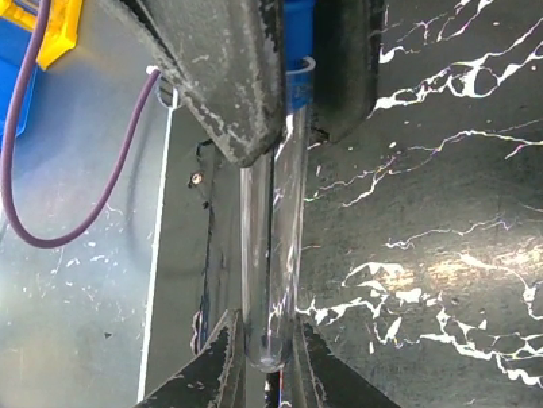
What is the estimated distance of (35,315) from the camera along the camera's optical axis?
0.538 metres

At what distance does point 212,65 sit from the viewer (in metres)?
0.083

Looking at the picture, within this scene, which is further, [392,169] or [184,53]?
[392,169]

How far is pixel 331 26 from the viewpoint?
0.093m

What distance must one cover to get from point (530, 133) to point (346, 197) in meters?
0.109

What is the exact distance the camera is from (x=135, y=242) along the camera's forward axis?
459 mm

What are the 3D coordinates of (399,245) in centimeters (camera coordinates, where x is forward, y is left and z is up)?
(29.6, -7.2, -2.3)

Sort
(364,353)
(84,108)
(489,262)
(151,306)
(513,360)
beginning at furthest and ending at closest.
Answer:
(84,108) → (151,306) → (364,353) → (489,262) → (513,360)

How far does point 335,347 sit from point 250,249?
8.20 inches

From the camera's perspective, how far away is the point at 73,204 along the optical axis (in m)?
0.559

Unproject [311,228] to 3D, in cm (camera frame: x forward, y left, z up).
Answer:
(34.2, -2.6, -1.7)

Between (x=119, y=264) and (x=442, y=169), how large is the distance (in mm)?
294

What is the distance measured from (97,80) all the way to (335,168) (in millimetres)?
374

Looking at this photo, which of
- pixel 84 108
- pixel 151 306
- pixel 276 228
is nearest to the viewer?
pixel 276 228

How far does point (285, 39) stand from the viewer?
8.7 centimetres

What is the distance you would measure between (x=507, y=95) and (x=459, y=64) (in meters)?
0.038

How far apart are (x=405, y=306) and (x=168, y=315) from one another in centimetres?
19.4

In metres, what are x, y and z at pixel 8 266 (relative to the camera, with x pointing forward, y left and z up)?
(0.617, 0.309, -0.074)

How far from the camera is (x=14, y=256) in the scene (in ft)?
2.022

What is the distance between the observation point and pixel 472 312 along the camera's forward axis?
10.11 inches

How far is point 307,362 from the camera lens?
3.96 inches

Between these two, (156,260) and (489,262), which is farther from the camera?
(156,260)

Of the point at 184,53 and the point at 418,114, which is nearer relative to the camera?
the point at 184,53
